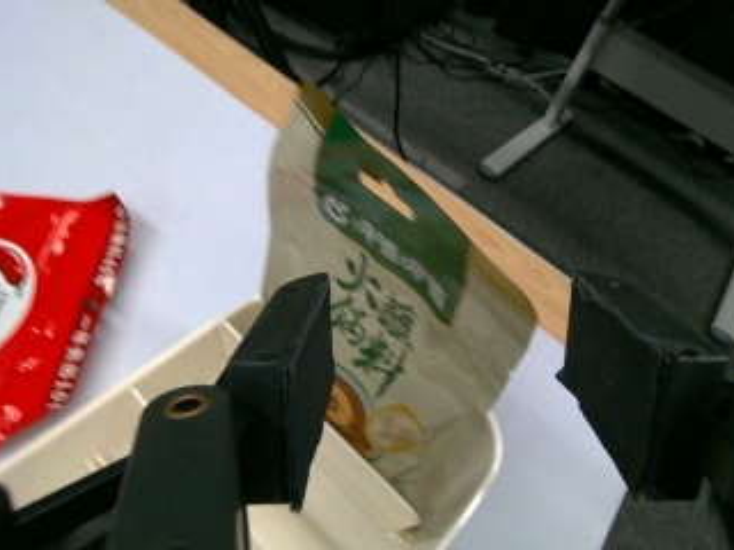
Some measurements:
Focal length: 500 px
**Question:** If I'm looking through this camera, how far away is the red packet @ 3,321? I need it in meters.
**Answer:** 0.286 m

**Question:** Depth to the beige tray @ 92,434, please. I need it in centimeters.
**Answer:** 22.8 cm

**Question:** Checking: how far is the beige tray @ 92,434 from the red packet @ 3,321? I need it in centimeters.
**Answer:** 10.6 cm

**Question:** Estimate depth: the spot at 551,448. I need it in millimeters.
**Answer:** 299 mm

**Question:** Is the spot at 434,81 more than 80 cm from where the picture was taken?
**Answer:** Yes

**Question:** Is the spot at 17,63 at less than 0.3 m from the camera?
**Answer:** No

